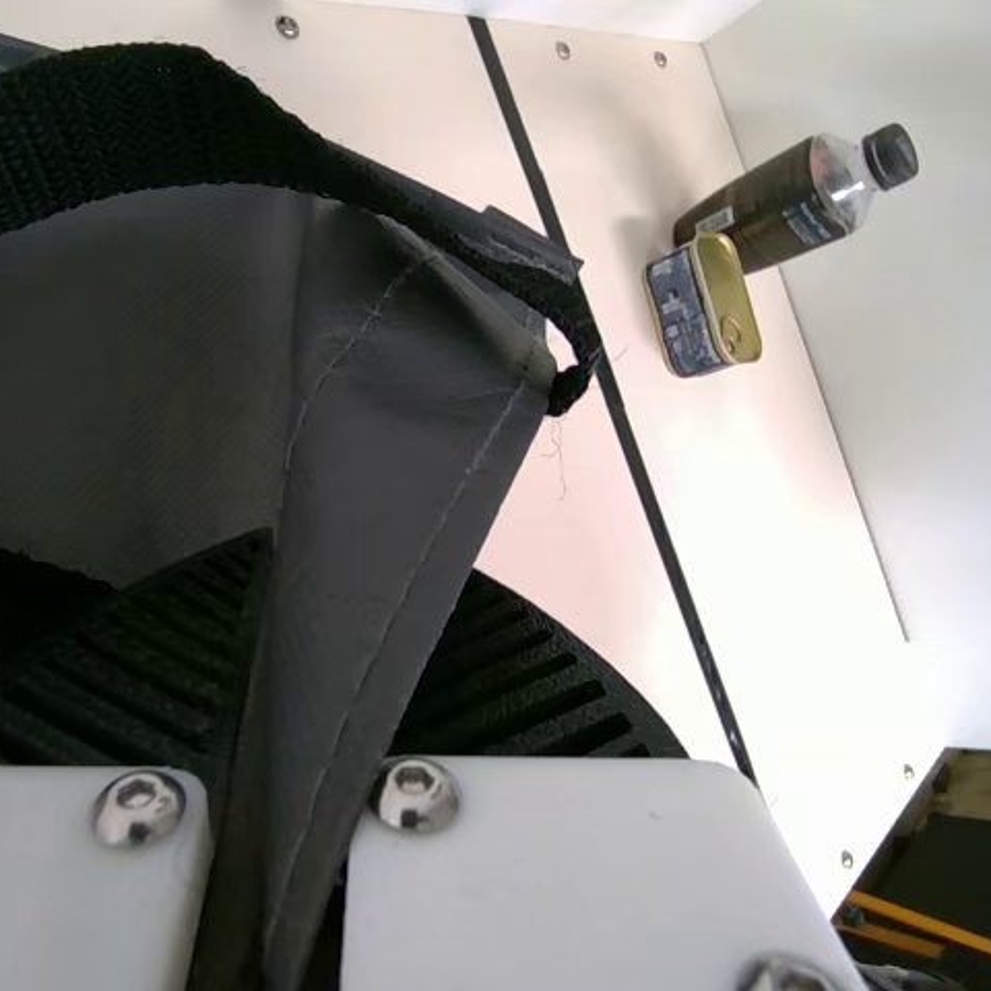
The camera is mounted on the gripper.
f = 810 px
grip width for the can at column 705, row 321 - 7.2 centimetres
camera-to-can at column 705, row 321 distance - 59.6 centimetres
